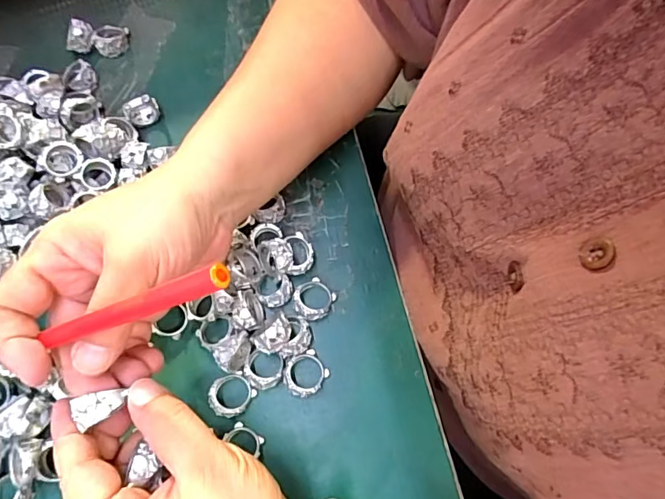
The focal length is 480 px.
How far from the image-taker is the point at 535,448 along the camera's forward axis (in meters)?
0.20

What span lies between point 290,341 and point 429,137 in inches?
5.50

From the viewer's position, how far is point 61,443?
0.21 meters

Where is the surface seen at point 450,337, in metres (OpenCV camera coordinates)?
(0.063, 0.047, 0.255)

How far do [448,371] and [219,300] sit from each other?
0.14 m

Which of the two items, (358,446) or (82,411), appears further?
(358,446)

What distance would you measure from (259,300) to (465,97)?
0.559ft

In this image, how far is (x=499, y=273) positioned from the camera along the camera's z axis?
0.22 meters

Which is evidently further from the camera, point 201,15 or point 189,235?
point 201,15

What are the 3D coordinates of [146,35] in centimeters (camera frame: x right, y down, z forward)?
(-14.5, -16.7, 37.5)

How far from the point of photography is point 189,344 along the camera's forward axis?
30.3 centimetres

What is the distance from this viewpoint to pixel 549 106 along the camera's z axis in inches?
7.45

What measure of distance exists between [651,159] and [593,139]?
0.02 m

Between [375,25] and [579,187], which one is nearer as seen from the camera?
[579,187]

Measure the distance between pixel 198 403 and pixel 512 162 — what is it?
223 mm

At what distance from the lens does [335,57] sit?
286 mm

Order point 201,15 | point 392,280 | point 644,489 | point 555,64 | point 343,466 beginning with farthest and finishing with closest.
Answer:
1. point 201,15
2. point 392,280
3. point 343,466
4. point 555,64
5. point 644,489

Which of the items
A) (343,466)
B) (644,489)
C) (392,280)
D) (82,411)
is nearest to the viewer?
(644,489)

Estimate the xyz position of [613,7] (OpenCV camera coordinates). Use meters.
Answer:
(0.100, -0.086, 0.172)

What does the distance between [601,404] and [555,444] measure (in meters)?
0.03

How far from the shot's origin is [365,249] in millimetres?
319

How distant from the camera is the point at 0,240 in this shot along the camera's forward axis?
293mm

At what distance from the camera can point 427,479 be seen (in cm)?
27.4
